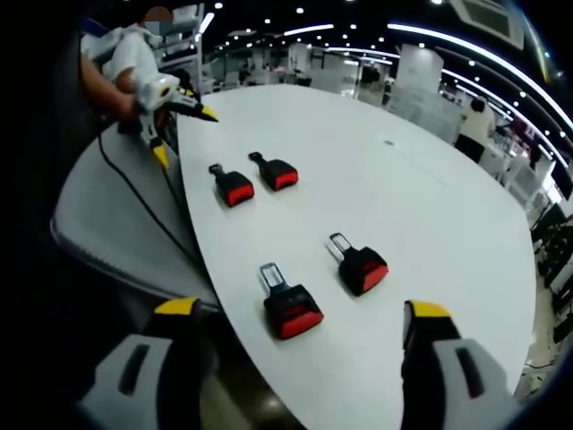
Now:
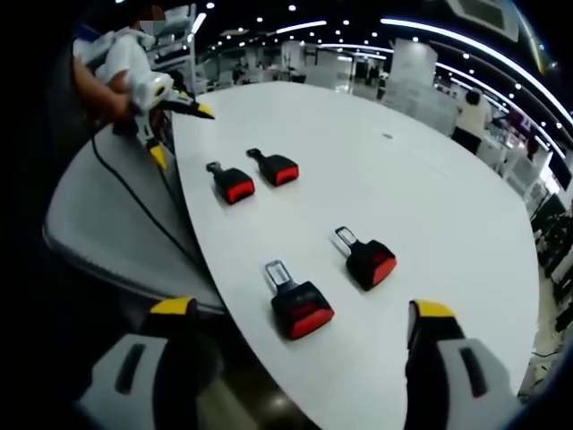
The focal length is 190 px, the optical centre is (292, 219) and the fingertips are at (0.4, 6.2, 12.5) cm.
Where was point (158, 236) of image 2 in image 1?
[159, 235]
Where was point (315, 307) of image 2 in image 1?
[305, 309]
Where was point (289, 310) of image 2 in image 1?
[281, 311]
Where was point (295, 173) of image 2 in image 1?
[294, 178]
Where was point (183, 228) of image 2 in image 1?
[183, 229]
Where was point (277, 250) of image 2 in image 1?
[272, 253]
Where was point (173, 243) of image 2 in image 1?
[173, 242]
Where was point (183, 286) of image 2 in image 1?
[183, 284]
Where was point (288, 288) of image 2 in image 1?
[281, 290]
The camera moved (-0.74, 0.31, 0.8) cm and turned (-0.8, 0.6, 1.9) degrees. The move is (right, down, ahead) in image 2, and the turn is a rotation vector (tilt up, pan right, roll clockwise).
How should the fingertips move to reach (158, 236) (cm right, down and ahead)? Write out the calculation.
In image 1: (159, 235)
Lens distortion: too large to triangulate
Depth ≈ 18.5 cm
Right of the camera ≈ -16.1 cm
Down from the camera ≈ 2.0 cm
From the fingertips = (right, down, depth) − fingertips = (-16.1, 2.0, 18.5) − (0.4, 6.2, 12.5) = (-16.5, -4.2, 6.0) cm
If I closed now, would that point be between the fingertips? no
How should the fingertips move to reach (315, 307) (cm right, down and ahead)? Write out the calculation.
In image 1: (305, 309)
Lens distortion: small
Without the rotation = (305, 309) rotated by (0.8, -0.6, -1.9) degrees = (306, 305)
Parallax in x = 306 − 315 = -9 px, too small to triangulate
Depth ≈ 15.6 cm
Right of the camera ≈ 2.1 cm
Down from the camera ≈ 7.8 cm
From the fingertips = (right, down, depth) − fingertips = (2.1, 7.8, 15.6) − (0.4, 6.2, 12.5) = (1.7, 1.6, 3.1) cm
If I closed now, would that point be between the fingertips? no
